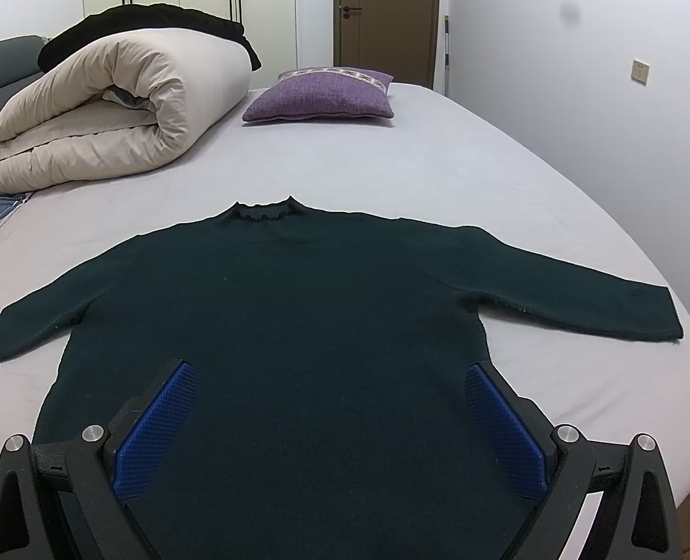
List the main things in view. Sweater, bed, sheet, duvet, dark cloth, purple pillow, door, wall socket or switch, gripper jaws
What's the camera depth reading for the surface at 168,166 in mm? Approximately 665 mm.
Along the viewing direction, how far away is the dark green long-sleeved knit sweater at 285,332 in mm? Somewhere near 335 mm.
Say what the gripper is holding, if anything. Nothing; the jaws are open.
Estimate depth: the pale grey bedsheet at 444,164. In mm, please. It's roughly 652 mm from the lens.
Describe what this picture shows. A dark green long-sleeved sweater is spread out on a bed with a pale sheet, with a folded beige duvet and a purple pillow behind it and two gripper jaws with blue pads in the foreground.
